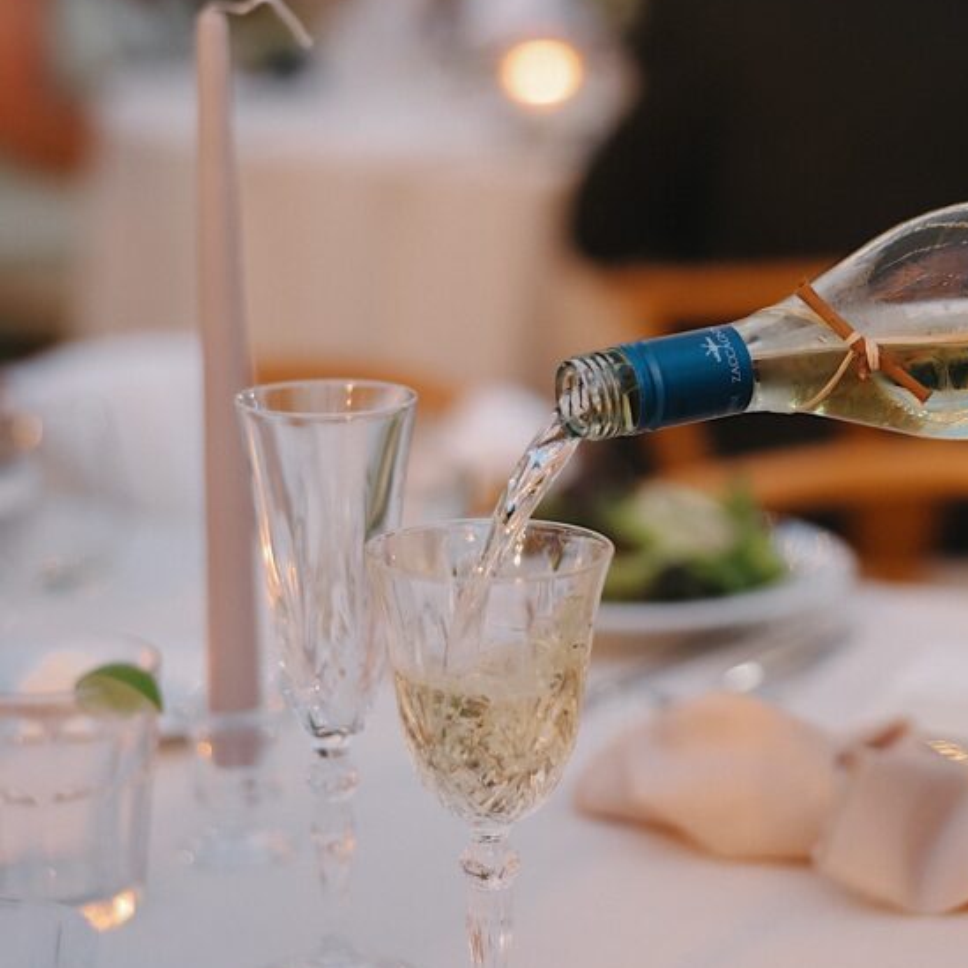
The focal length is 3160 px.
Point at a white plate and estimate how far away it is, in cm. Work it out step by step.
Pixel: (755, 605)
Edges: (603, 633), (856, 561)
Size in the image = √((856 - 603)² + (633 - 561)²) = 263 px
True size ≈ 11.8 cm
Distance = focal length · true size / size in the image = 3160 · 11.8 / 263 = 141.8 cm
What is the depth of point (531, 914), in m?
1.118
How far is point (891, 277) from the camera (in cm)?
109.2
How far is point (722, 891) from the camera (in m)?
1.136
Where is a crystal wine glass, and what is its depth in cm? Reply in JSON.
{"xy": [328, 651], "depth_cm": 104.3}
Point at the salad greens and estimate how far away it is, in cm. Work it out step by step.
Pixel: (683, 542)
Edges: (575, 519), (780, 556)
Size in the image = √((780 - 575)² + (556 - 519)²) = 208 px
True size ≈ 9.6 cm
Distance = focal length · true size / size in the image = 3160 · 9.6 / 208 = 145.8 cm
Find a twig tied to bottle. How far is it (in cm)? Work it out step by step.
Pixel: (857, 351)
Edges: (797, 290), (926, 402)
Size in the image = √((926 - 797)² + (402 - 290)²) = 171 px
True size ≈ 5.9 cm
Distance = focal length · true size / size in the image = 3160 · 5.9 / 171 = 109.0 cm
